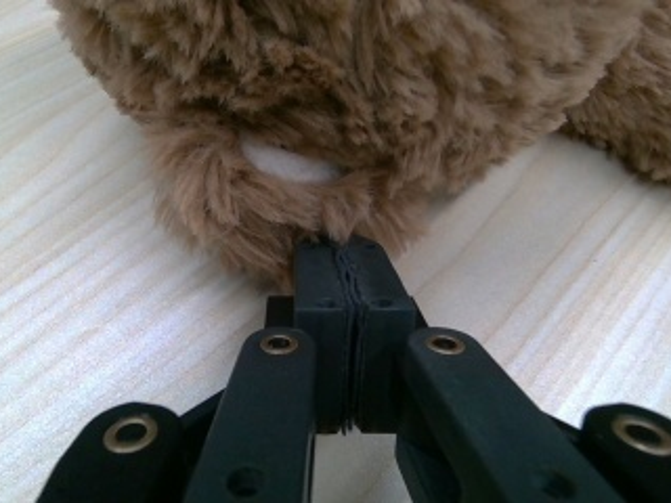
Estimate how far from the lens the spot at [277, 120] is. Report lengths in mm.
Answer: Its depth is about 85 millimetres.
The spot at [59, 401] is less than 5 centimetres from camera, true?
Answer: no
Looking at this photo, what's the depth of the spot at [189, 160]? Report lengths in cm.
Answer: It's about 8.7 centimetres away.
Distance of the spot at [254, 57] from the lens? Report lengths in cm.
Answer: It's roughly 7.6 centimetres from the lens.
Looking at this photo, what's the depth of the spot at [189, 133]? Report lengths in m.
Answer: I'd say 0.086 metres.
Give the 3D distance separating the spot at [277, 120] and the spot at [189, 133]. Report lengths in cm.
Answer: Roughly 1.8 centimetres in a straight line.
